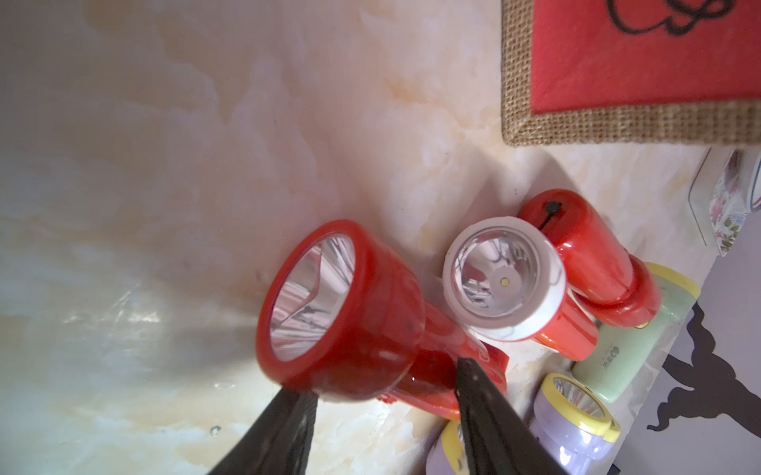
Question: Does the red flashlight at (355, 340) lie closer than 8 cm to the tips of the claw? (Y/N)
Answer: Y

